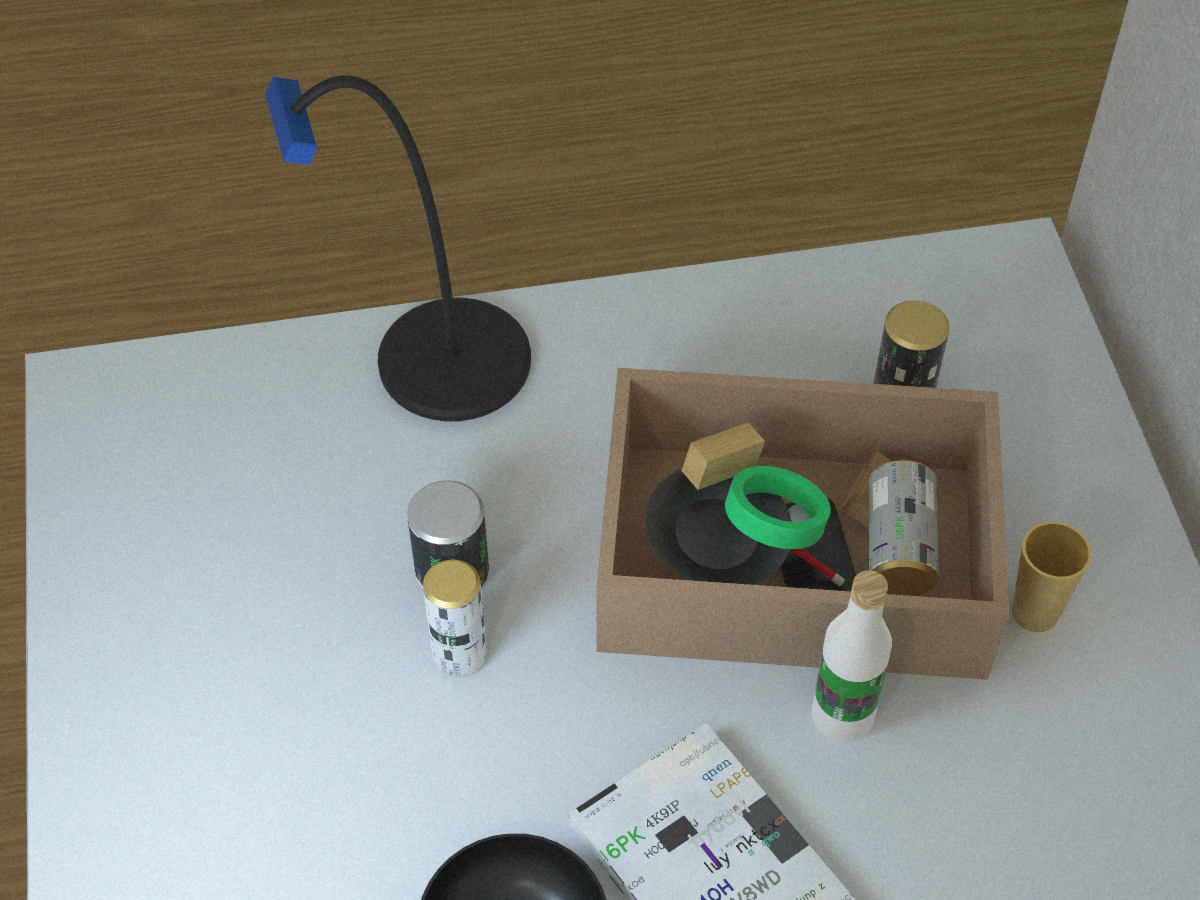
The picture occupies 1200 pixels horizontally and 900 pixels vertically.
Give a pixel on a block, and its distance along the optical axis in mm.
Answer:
(722, 455), 1868 mm

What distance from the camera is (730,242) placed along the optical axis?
330.5 cm

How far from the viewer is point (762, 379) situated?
193.8cm

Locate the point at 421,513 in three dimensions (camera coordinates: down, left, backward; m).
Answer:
(0.061, 0.171, -1.854)

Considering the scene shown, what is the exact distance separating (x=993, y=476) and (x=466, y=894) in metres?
0.64

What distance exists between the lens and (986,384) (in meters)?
2.09

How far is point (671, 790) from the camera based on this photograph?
177.8 cm

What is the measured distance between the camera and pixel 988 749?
6.000 ft

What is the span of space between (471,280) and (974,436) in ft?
4.74

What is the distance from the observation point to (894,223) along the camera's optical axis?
10.928 ft

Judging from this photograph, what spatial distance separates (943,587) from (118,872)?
0.84m

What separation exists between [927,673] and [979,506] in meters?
0.17

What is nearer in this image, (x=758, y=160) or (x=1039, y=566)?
(x=1039, y=566)

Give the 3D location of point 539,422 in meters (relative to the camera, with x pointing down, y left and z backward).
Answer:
(-0.029, 0.064, -2.056)

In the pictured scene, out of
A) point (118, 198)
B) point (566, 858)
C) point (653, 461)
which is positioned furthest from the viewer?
point (118, 198)

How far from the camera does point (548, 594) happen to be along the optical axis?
6.331ft

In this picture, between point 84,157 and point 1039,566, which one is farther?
point 84,157

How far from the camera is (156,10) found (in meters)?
3.65
